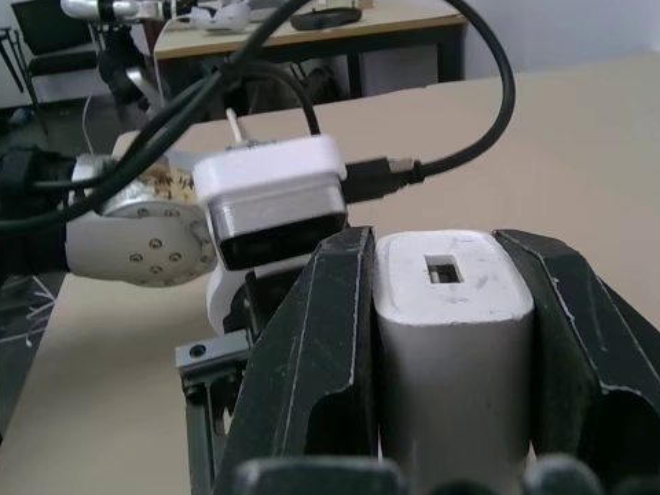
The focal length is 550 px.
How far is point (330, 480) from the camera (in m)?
0.05
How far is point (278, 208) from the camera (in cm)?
17.0
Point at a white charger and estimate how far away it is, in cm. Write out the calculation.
Pixel: (453, 299)
Edges: (382, 369), (529, 367)
Span in pixels = √((529 - 382)² + (369 - 367)²) = 147 px
True span ≈ 2.0 cm
Depth = focal length × true span / span in pixels = 550 × 2.0 / 147 = 7.5 cm
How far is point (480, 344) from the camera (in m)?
0.07
